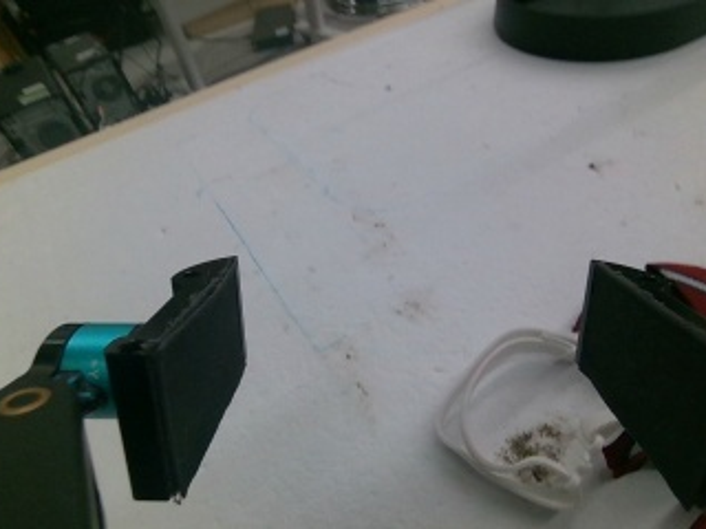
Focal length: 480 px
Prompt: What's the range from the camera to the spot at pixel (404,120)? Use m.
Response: 0.310 m

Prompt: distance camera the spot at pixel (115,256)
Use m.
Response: 0.263 m

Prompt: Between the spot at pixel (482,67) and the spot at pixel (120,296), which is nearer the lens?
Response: the spot at pixel (120,296)

